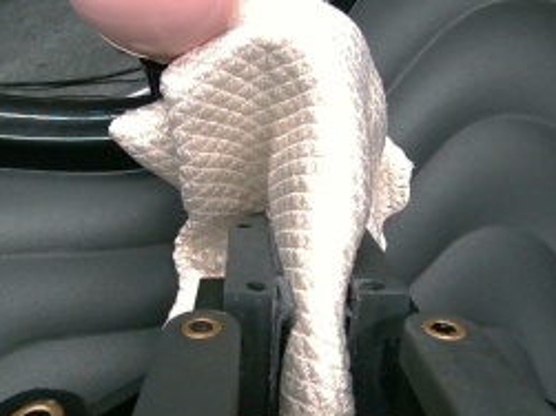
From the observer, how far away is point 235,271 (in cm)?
8.4

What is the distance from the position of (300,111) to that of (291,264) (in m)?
0.029

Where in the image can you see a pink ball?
(151, 3)

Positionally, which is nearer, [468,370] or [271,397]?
[468,370]

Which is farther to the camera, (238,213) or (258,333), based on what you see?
(238,213)

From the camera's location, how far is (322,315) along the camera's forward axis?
83mm

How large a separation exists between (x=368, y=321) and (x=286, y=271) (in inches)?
0.70

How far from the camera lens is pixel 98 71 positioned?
4.206 feet

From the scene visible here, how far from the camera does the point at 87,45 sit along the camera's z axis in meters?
1.330

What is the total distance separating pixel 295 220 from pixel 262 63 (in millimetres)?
31

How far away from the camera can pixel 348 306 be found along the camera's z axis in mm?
85

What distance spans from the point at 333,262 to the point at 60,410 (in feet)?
0.163

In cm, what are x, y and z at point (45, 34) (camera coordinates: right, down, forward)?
(-67.1, -50.0, 135.9)

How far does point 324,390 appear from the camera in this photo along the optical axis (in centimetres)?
7.8

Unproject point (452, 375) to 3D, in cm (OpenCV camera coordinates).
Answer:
(2.2, 2.1, 6.1)

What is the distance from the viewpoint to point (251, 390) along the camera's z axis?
8.0 centimetres

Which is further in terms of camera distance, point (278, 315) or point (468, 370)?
point (278, 315)

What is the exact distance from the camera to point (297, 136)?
9.2 cm

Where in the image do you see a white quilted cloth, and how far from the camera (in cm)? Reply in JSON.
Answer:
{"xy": [282, 164], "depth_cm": 9.5}
